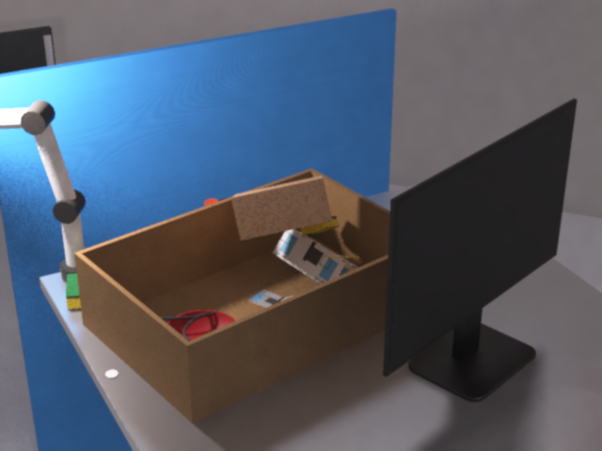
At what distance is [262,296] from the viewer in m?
2.298

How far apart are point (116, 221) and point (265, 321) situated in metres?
0.872

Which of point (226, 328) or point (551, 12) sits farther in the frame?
point (551, 12)

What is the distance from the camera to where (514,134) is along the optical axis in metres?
1.917

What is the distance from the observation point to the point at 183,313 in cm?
219.0

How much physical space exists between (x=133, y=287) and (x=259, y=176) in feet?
2.300

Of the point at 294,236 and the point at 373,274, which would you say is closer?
the point at 373,274

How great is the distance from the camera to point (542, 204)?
209.1cm

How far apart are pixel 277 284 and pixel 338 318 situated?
28.8 centimetres

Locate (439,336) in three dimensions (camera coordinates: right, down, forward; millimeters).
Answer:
(250, 201, 1960)

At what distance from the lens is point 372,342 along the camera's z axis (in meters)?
2.158

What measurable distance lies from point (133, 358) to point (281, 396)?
29.5 cm

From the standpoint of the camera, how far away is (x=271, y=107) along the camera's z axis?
277.8cm

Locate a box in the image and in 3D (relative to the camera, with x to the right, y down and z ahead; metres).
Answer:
[281,208], at (-0.038, -0.035, 2.156)

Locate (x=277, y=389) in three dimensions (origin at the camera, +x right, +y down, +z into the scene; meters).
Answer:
(-0.045, 0.306, 2.027)

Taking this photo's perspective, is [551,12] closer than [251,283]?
No

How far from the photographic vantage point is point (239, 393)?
6.528 feet

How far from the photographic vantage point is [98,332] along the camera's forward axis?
85.07 inches
